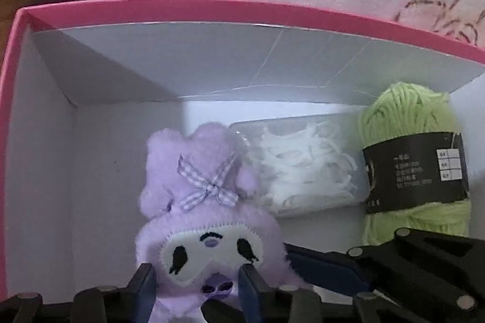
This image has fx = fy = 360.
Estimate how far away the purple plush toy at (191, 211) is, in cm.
16.9
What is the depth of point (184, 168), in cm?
16.3
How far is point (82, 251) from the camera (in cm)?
21.1
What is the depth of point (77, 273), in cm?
20.8
